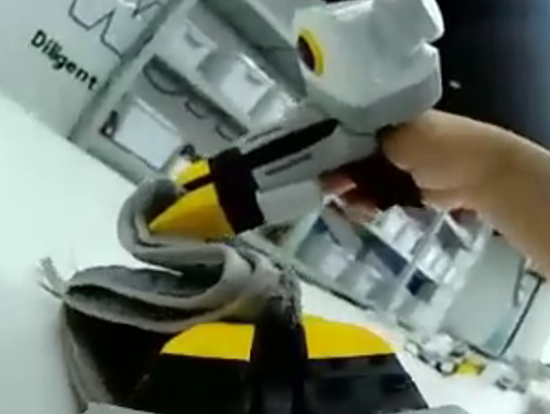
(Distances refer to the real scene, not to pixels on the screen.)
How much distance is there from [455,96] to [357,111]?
3.69 meters

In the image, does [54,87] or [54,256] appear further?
[54,87]

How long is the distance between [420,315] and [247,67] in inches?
150.88

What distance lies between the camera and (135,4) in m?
2.17

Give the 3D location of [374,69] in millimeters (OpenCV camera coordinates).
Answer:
(49, -66, 179)

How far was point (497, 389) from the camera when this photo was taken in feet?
4.12

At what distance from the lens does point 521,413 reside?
33.85 inches

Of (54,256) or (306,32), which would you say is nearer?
(306,32)

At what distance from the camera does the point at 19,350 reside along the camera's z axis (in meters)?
0.15

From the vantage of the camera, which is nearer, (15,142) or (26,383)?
(26,383)

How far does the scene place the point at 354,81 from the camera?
0.596ft

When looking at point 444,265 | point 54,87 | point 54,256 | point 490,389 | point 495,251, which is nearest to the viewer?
point 54,256

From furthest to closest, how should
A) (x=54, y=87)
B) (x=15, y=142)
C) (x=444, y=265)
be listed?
(x=444, y=265) > (x=54, y=87) > (x=15, y=142)

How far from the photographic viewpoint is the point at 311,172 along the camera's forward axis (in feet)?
0.65

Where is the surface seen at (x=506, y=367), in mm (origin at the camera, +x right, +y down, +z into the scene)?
(950, 709, 1328)

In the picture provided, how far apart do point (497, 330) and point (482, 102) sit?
2.22 m

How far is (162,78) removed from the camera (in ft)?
8.01

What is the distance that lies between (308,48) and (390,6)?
0.05 meters

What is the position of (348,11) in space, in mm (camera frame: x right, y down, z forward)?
(37, -95, 173)

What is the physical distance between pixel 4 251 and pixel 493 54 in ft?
10.61

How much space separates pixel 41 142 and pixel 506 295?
5885 mm

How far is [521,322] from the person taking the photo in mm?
1844

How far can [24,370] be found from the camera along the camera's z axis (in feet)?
0.47
